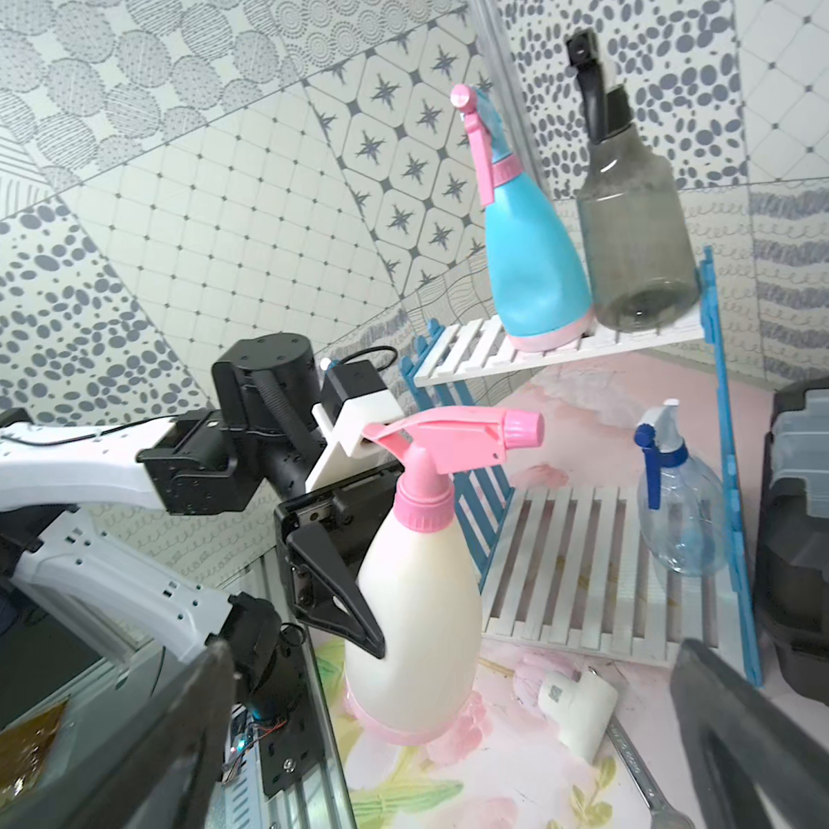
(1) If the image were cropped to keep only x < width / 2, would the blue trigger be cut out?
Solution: yes
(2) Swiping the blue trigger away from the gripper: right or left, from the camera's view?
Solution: right
